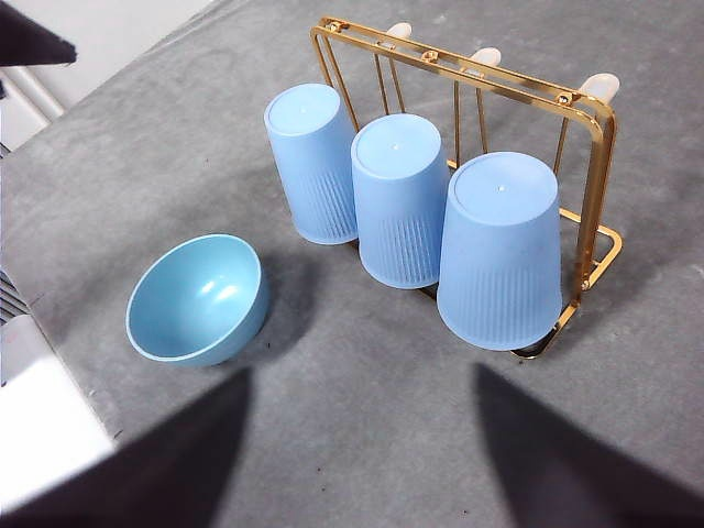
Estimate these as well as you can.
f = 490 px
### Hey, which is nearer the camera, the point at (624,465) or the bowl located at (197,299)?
The point at (624,465) is closest.

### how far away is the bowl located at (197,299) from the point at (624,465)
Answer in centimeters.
42.2 cm or so.

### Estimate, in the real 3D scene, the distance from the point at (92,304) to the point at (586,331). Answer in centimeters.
Straight line: 46.6 cm.

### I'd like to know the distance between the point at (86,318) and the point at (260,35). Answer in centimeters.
approx 47.1 cm

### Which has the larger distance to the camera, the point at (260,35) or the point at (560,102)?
The point at (260,35) is further.

